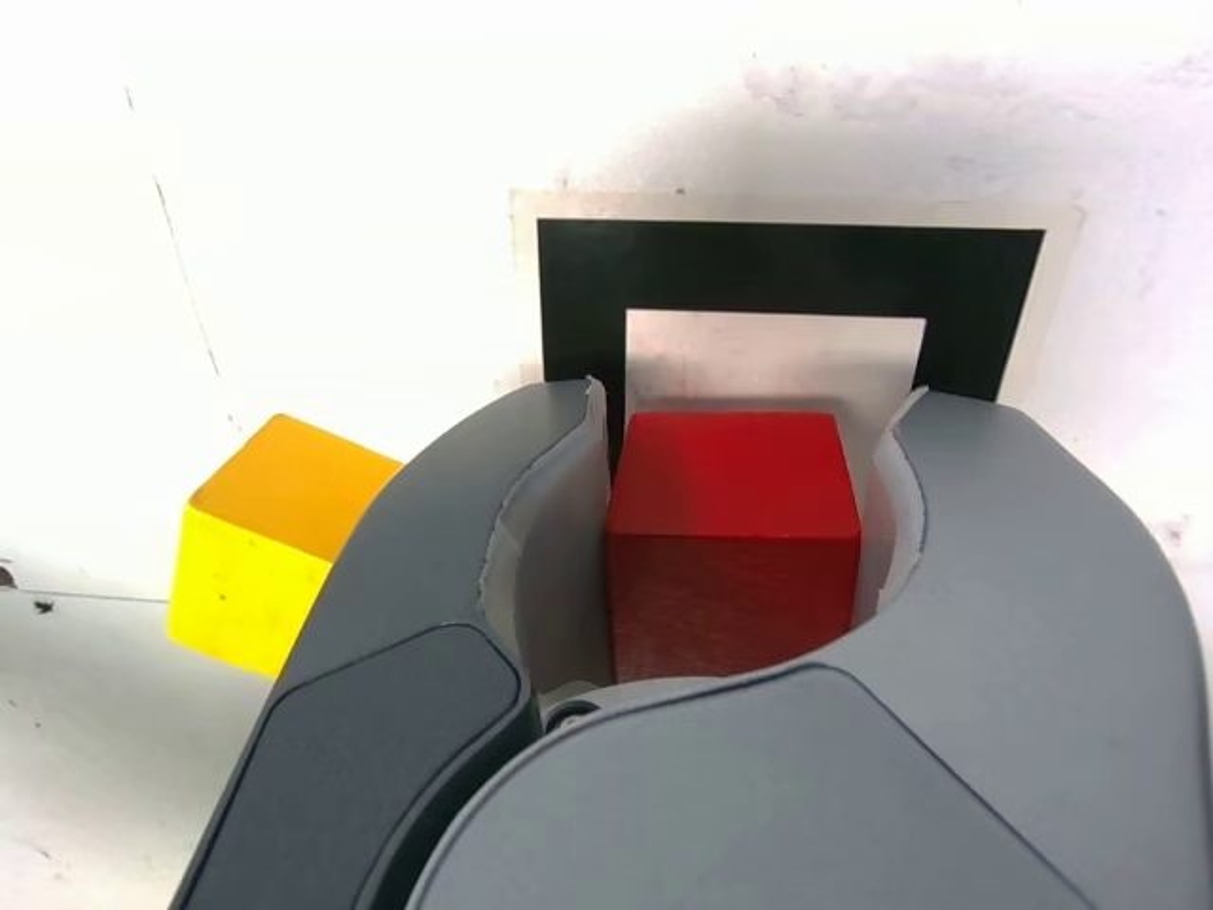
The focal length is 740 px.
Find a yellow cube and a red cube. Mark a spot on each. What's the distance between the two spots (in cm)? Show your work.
Yellow cube: at (271, 520), depth ≈ 14.9 cm
Red cube: at (730, 520), depth ≈ 11.8 cm
Difference in the image plane ≈ 8.7 cm
Depth difference = 14.9 − 11.8 = 3.1 cm
Total distance = √(difference in the image plane² + depth difference²) = √(8.7² + 3.1²) = 9.2 cm
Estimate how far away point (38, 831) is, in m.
0.282
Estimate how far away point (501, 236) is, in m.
0.150
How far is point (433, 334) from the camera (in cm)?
16.3
